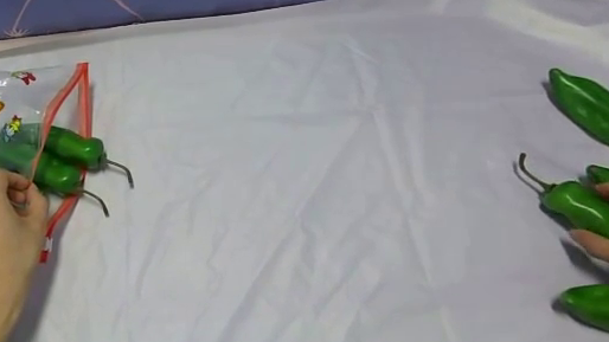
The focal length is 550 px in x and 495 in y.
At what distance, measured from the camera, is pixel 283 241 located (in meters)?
0.553

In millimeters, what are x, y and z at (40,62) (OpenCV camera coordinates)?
(-309, -144, 600)

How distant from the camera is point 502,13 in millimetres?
734

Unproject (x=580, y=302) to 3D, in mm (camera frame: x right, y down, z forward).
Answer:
(212, 115, 545)

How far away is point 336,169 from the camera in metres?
0.600

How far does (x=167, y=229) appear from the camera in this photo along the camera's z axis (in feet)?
1.769

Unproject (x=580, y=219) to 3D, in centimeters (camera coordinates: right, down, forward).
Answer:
(22.8, 4.3, 57.6)

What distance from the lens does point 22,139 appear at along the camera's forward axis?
1.630 ft

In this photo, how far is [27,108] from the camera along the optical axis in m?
0.503

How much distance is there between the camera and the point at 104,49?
631mm

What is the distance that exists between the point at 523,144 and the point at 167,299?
0.402 m

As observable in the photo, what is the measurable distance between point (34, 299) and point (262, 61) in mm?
389

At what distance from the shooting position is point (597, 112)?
65.1 centimetres

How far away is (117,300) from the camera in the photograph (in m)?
0.492

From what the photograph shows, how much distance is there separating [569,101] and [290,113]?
0.279 meters

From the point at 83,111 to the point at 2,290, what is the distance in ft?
0.824

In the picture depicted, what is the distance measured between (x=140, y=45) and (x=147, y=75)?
5.3 centimetres
